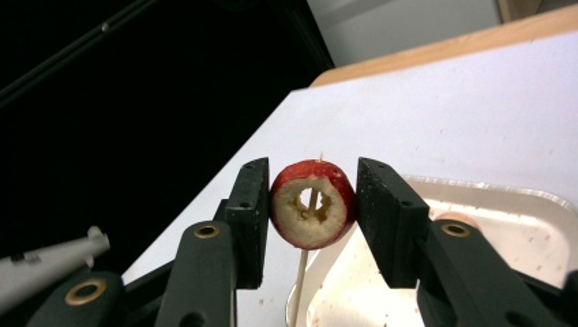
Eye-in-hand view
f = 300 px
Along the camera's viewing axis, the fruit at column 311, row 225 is 0.085 m out.
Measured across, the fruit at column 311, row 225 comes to 0.025 m.
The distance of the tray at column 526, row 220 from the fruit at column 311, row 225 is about 0.173 m.
